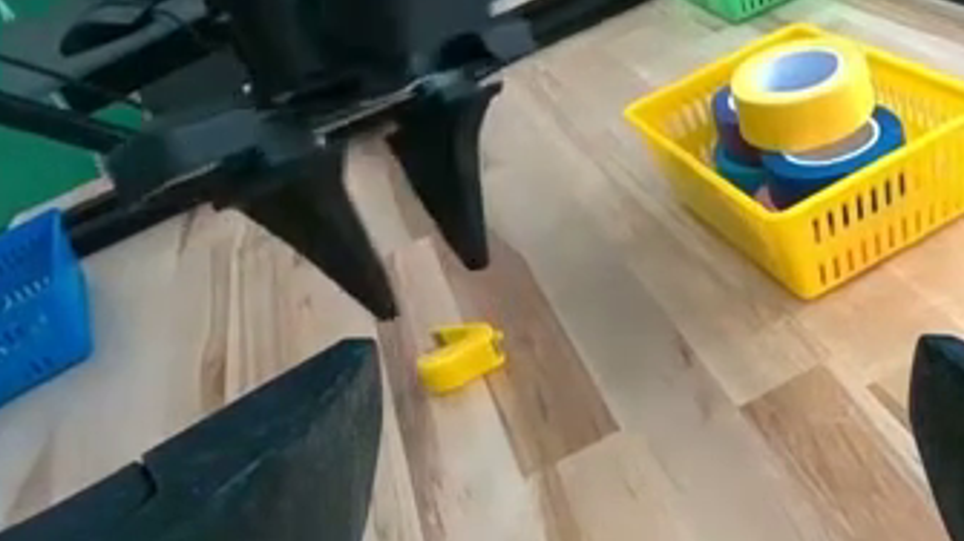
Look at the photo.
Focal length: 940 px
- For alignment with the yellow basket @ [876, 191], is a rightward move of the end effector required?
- Yes
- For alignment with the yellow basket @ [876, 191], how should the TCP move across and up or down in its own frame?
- Right by 11.3 centimetres, down by 6.8 centimetres
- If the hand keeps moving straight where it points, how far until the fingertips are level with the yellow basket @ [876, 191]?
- Around 26.0 centimetres
